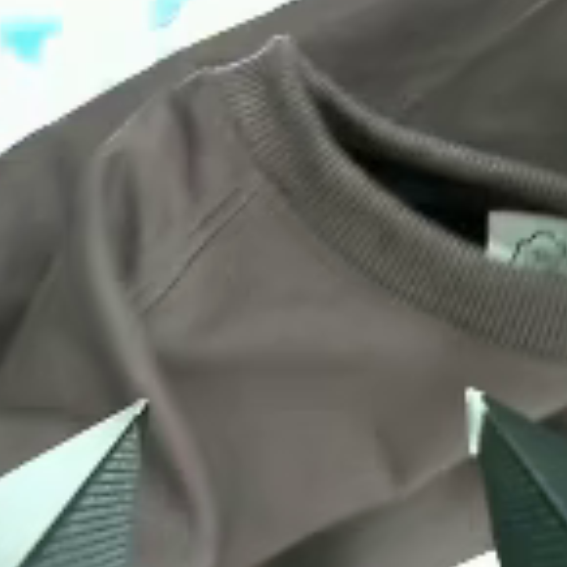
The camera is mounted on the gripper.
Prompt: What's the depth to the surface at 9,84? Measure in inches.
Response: 12.2

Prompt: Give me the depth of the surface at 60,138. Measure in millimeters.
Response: 319

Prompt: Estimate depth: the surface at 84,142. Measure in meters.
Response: 0.322

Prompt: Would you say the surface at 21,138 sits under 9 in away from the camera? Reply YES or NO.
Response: NO

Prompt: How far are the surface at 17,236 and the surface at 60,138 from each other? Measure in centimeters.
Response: 3.6

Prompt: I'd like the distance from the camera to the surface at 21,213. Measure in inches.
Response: 12.6

